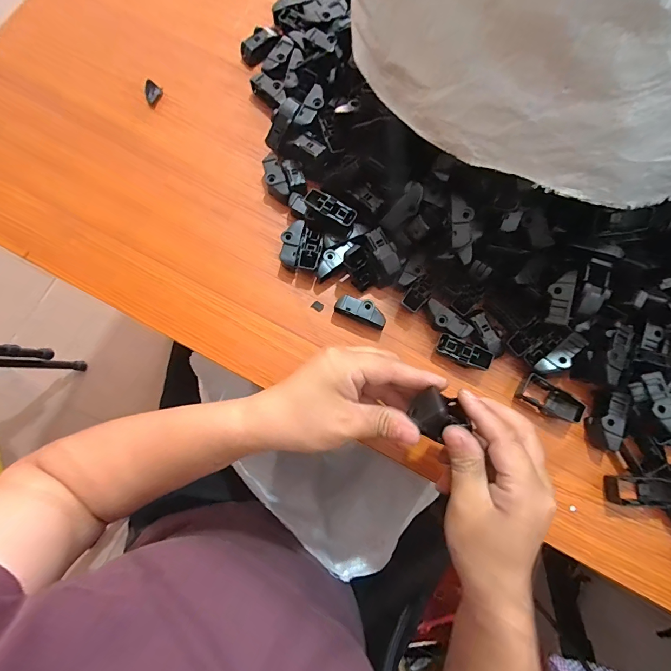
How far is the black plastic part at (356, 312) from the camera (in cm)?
32.5
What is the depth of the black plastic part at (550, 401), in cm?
31.3
